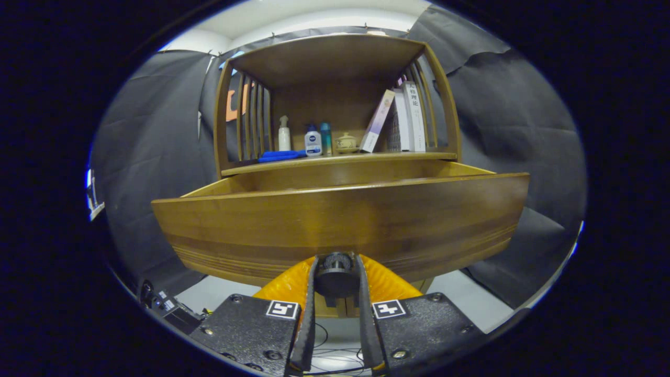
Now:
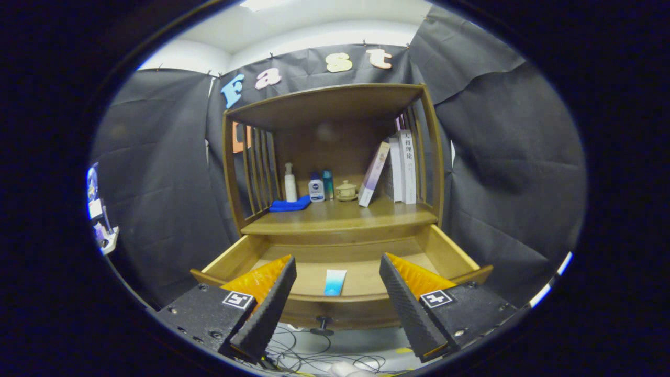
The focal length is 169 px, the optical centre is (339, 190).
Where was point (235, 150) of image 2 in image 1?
[229, 117]
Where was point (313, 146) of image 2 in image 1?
[311, 102]
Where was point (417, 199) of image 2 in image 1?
[427, 146]
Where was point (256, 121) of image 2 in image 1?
[255, 71]
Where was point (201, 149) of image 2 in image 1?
[193, 120]
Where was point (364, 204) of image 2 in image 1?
[368, 149]
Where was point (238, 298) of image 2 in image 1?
on the gripper
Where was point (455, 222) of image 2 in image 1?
hidden
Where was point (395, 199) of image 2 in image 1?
[402, 148]
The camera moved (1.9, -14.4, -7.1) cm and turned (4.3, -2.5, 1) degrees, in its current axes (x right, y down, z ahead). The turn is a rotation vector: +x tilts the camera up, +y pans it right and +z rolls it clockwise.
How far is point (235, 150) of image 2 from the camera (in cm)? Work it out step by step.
Match in image 1: (229, 117)
Lens distortion: too large to triangulate
Estimated depth ≈ 99.1 cm
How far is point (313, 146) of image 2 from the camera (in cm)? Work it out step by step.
Match in image 1: (311, 102)
Lens distortion: too large to triangulate
Estimated depth ≈ 68.9 cm
